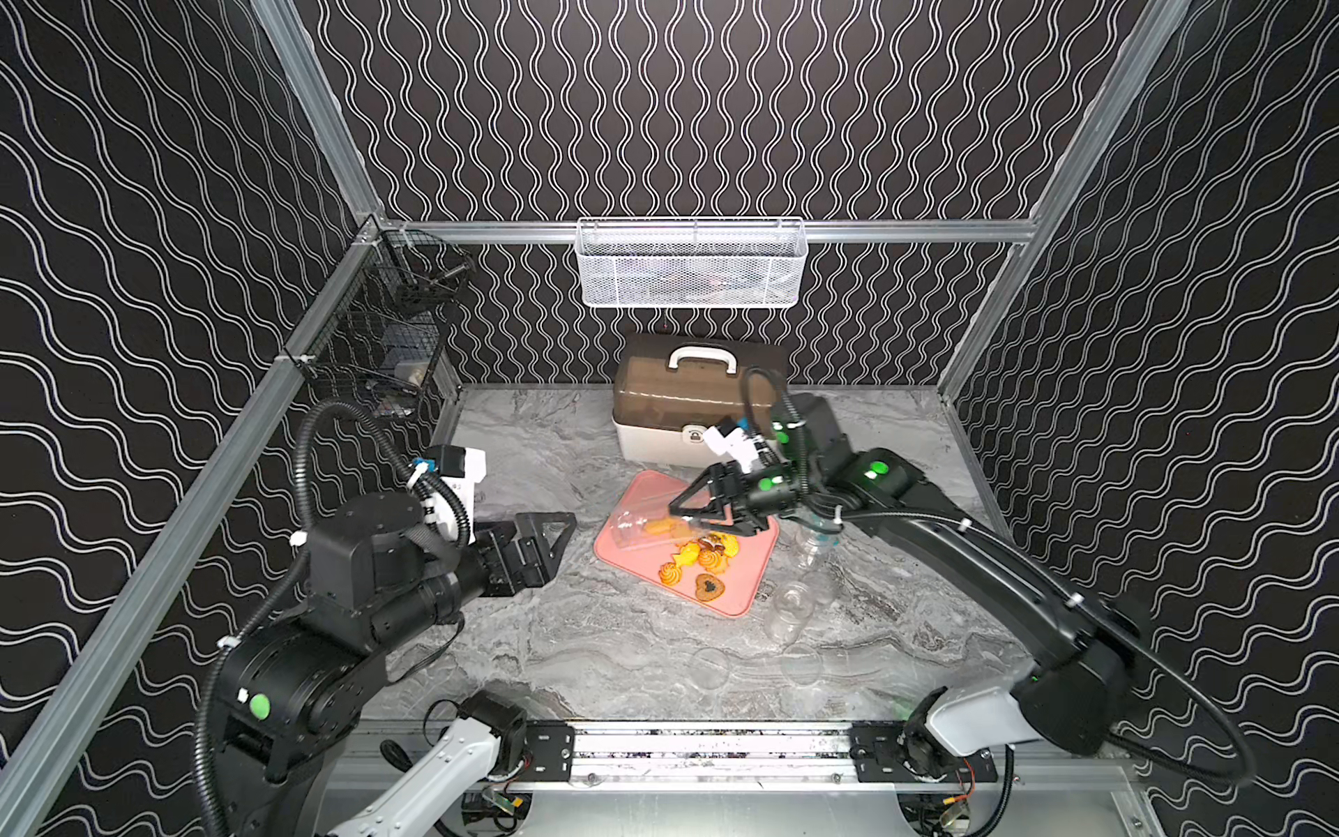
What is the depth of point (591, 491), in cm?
104.9
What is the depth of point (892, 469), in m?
0.531
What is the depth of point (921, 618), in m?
0.886
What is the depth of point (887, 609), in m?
0.895
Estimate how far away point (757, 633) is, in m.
0.872
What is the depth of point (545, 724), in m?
0.790
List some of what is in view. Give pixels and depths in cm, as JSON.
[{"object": "brown heart cookie", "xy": [706, 586], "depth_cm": 90.9}, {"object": "clear cookie jar", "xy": [792, 605], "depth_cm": 89.8}]
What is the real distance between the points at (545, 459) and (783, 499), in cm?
64.0
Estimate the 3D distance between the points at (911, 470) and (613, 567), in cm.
57.4
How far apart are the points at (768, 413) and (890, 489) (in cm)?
15.3
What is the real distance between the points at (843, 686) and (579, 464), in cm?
63.8
